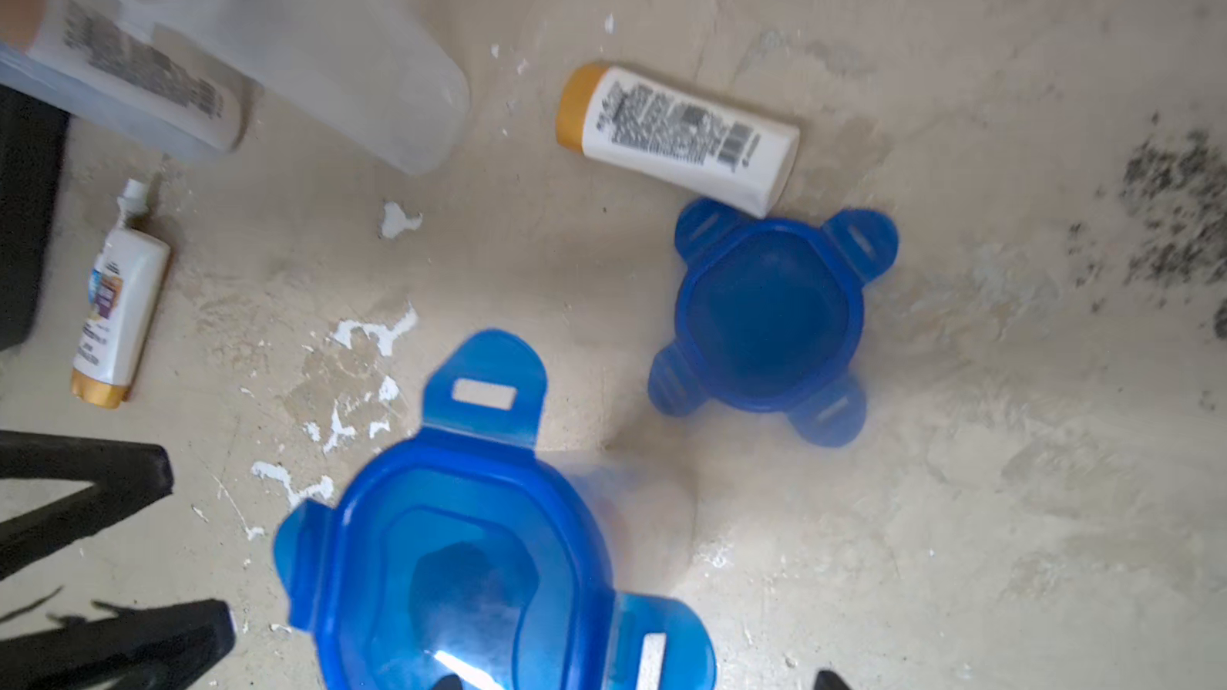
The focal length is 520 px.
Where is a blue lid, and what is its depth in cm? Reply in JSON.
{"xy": [768, 318], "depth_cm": 24.5}
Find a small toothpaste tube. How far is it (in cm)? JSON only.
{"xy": [629, 122], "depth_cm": 25.1}
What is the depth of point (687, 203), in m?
0.27
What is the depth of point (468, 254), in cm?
30.5
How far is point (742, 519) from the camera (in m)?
0.25
